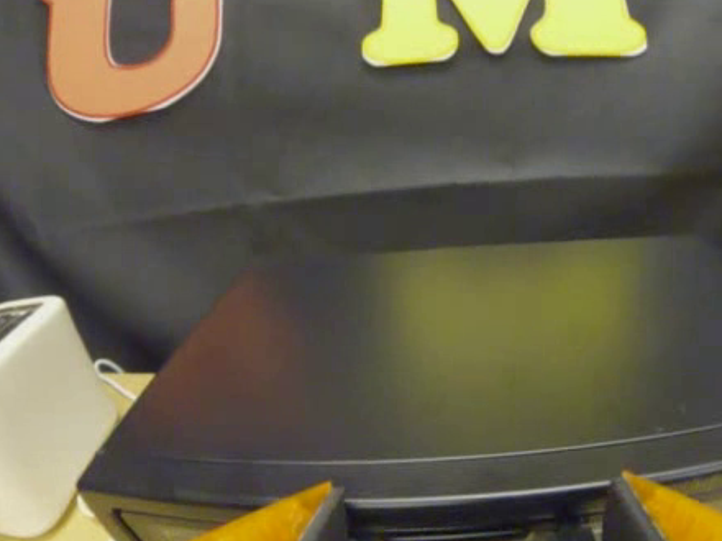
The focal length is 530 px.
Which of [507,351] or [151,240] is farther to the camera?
[151,240]

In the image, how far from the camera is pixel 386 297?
10.93 inches

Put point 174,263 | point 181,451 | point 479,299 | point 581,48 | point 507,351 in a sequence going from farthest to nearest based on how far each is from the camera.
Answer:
point 174,263
point 581,48
point 479,299
point 507,351
point 181,451

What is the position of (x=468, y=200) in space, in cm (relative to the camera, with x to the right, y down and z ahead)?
(12.4, -9.5, 60.7)

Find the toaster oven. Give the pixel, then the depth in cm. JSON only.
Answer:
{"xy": [498, 371], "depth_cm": 19.5}

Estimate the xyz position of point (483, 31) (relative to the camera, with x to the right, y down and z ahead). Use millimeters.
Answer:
(129, -326, 553)

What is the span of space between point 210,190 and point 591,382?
1.812ft

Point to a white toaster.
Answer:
(4,412)

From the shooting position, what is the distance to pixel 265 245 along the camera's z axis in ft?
2.11

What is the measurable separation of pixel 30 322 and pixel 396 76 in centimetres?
48.4

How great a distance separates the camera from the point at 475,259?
1.034 ft

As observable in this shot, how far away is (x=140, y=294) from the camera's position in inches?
26.27

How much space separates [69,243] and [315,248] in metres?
0.36

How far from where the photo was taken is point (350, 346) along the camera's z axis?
230 millimetres

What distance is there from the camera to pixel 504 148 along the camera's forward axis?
0.59 m

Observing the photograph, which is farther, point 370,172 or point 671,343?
point 370,172

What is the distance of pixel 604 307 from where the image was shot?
9.20 inches

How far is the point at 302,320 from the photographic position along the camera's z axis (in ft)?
0.87

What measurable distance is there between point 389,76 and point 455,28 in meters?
0.10
